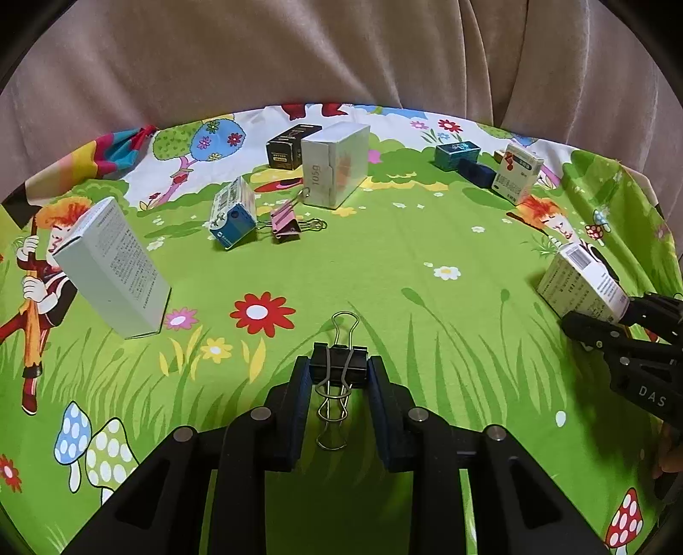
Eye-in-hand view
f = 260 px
Which of these is closer to the viewer: the green cartoon cloth at column 384, row 255 or the tall white box at column 111, row 268?

the tall white box

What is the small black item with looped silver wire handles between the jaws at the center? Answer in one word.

Clip

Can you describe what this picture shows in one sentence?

A black gripper holds a binder clip over a bright green cartoon-patterned cloth with several small boxes scattered on it, while another gripper holds a box on the right.

Find the distance between the pink binder clip at column 286, row 224 and the black box at column 290, row 147.

6.0 in

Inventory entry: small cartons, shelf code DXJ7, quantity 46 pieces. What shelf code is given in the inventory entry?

The shelf code is DXJ7.

How much further from the camera does the teal box at column 454, row 155 appear to be than the pink binder clip at column 286, row 224?

3.8 in

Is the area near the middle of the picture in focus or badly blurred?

Mostly in focus.

